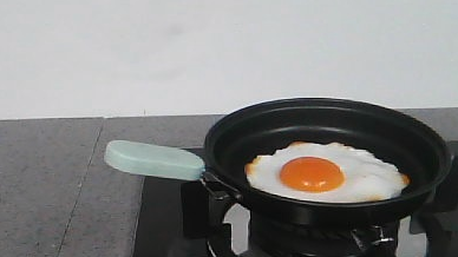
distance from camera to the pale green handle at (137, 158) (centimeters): 33.9
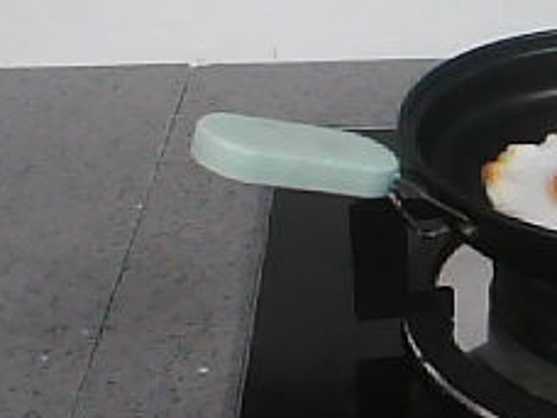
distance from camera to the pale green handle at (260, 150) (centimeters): 33.8
